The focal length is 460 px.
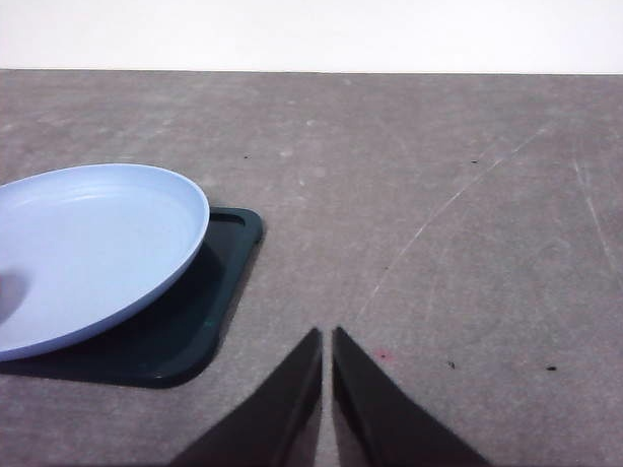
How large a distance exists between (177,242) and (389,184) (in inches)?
7.65

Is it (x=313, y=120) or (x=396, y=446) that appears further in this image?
(x=313, y=120)

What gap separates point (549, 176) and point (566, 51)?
12.68 inches

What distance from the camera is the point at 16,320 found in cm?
27.8

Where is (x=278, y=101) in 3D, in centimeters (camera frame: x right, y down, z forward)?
(-4.3, -17.3, 59.9)

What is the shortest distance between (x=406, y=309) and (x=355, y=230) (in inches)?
3.54

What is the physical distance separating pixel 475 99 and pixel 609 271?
34.2 cm

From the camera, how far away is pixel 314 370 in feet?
0.320

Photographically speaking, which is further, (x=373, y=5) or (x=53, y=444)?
(x=373, y=5)

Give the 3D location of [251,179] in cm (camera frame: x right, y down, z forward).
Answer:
(-5.6, -5.1, 43.1)

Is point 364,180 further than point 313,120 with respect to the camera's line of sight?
No

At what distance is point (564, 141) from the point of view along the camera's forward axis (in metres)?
0.479

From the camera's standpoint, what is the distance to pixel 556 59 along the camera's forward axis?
64.0 centimetres

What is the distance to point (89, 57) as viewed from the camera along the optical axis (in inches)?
28.41

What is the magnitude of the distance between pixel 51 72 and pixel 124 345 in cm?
63.1

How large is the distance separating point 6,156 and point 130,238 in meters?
0.242

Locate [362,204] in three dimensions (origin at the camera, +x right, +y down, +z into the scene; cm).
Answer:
(4.4, -2.5, 38.8)

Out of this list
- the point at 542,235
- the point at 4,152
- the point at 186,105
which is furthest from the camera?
the point at 186,105

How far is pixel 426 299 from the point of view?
293 millimetres

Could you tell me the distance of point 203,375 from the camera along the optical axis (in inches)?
9.90

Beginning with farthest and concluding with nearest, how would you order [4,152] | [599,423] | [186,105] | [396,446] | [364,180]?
[186,105] → [4,152] → [364,180] → [599,423] → [396,446]

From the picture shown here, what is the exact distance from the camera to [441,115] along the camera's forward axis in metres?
0.547

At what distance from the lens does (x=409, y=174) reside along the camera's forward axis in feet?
1.412
